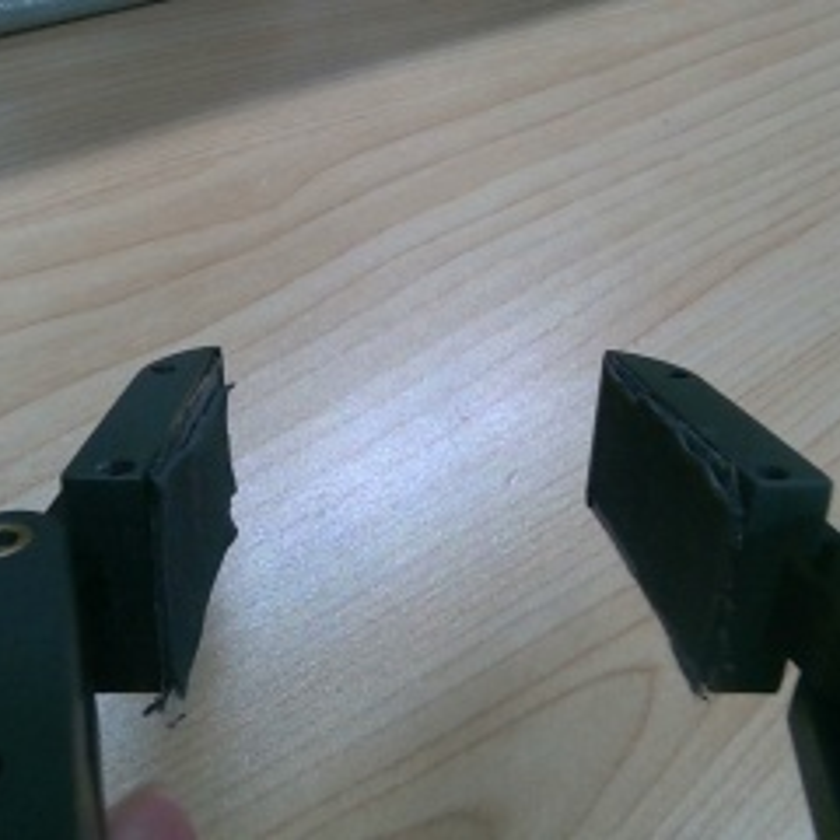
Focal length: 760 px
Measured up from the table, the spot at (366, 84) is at 0.0 cm.
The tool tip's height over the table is 3.2 cm.
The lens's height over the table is 12.6 cm.
